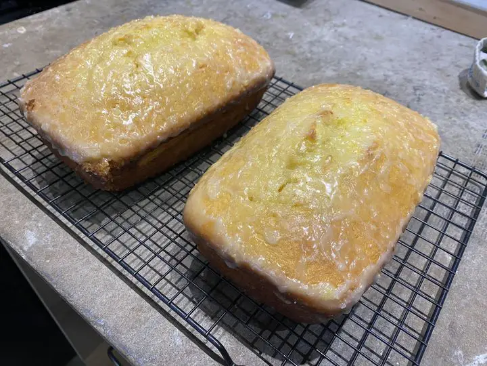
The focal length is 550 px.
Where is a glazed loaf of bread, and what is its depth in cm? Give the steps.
Pixel: (314, 198)
Endpoints: (226, 276), (417, 113)
Span in the image = sqrt((417 - 226)^2 + (276 - 113)^2) = 251 px
Actual span ≈ 19.0 cm
Depth = focal length * actual span / span in the image = 550 * 19.0 / 251 = 41.6 cm
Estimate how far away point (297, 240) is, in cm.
39.3
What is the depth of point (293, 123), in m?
0.460
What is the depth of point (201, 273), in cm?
45.4
